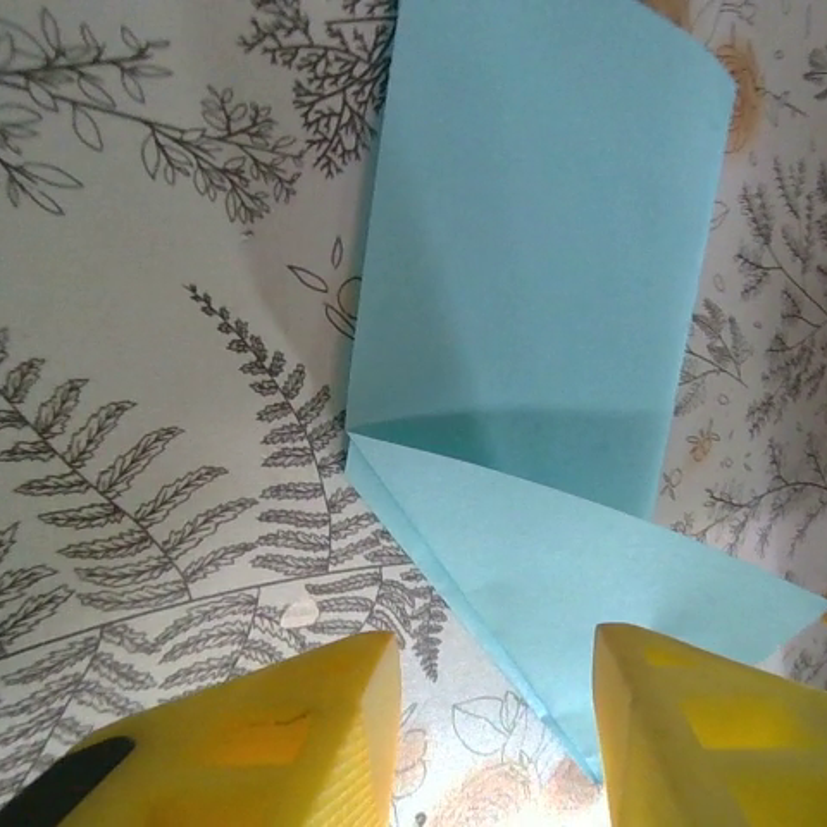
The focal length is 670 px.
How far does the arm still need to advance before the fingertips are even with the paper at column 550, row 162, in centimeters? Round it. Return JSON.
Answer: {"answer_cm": 8}
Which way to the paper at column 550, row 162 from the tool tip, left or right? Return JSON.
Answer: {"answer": "right"}
